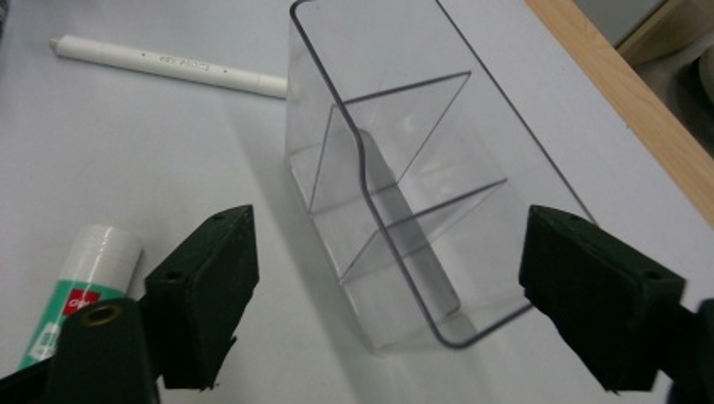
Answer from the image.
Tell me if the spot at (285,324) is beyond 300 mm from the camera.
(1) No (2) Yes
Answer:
(1) No
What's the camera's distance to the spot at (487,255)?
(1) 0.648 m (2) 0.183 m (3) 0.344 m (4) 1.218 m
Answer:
(2) 0.183 m
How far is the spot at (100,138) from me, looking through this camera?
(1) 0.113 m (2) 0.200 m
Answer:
(2) 0.200 m
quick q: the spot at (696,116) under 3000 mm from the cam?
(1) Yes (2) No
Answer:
(1) Yes
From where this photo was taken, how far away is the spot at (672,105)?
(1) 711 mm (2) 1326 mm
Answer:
(2) 1326 mm
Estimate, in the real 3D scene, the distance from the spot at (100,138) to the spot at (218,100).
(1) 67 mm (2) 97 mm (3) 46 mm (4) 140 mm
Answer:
(1) 67 mm
